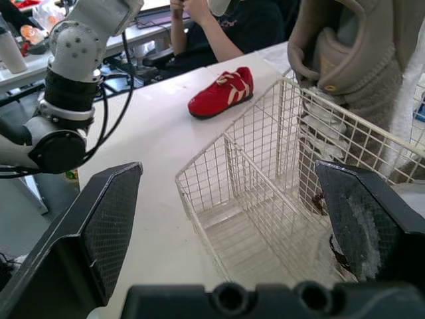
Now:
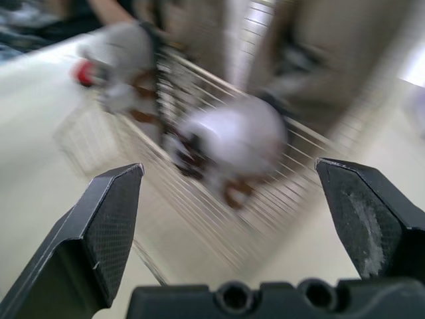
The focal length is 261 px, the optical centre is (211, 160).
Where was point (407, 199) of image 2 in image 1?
on the gripper
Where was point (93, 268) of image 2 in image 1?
on the gripper
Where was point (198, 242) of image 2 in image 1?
out of view
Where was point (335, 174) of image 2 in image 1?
on the gripper
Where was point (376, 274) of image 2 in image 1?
on the gripper
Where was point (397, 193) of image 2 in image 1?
on the gripper
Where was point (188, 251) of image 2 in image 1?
out of view
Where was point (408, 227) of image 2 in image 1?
on the gripper
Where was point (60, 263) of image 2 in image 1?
on the gripper
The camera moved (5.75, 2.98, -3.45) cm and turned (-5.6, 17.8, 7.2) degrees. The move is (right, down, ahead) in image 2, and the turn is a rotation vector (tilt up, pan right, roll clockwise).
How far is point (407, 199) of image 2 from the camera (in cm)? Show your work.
Same point in image 1: it moves with the camera, so can't triangulate
Depth by eye ≈ 6.7 cm
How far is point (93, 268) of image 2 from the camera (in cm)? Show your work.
Same point in image 1: it moves with the camera, so can't triangulate
Depth by eye ≈ 6.3 cm
